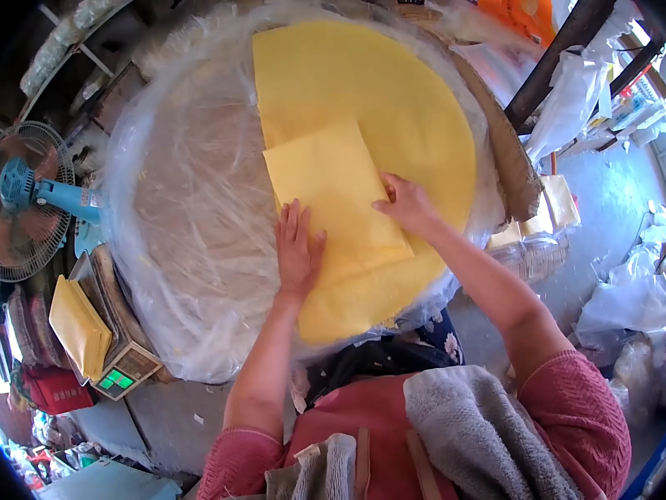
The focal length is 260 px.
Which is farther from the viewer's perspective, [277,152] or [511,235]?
[511,235]

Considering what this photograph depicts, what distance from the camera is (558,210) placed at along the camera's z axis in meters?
0.713

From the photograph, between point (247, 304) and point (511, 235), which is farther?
point (511, 235)

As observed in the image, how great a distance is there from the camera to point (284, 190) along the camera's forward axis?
46.0 cm

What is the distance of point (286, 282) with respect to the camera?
428 mm

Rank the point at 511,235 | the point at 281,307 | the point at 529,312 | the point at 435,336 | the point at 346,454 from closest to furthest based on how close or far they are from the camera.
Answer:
the point at 346,454 < the point at 529,312 < the point at 281,307 < the point at 435,336 < the point at 511,235

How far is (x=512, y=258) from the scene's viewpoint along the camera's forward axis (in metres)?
0.776

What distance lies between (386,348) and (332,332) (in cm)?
10.0

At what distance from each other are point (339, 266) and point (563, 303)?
55.22 inches

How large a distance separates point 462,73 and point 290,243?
1.722 feet

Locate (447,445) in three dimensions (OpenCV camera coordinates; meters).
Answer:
(0.082, 0.143, 0.132)

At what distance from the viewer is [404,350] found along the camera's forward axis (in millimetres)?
387

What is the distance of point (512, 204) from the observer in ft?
1.394

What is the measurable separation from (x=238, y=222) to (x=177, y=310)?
0.735ft

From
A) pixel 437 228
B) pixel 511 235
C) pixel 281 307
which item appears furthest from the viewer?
pixel 511 235

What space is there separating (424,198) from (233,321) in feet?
1.278

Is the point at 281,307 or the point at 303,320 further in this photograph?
the point at 303,320

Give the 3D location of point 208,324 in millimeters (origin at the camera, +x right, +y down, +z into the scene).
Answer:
(-239, 140, 434)

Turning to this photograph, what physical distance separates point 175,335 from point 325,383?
0.318 metres

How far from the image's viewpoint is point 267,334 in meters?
0.366

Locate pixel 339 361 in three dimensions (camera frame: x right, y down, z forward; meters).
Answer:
(0.011, 0.214, 0.459)

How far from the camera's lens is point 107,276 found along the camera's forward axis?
1.391 ft

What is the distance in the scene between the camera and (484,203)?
16.83 inches
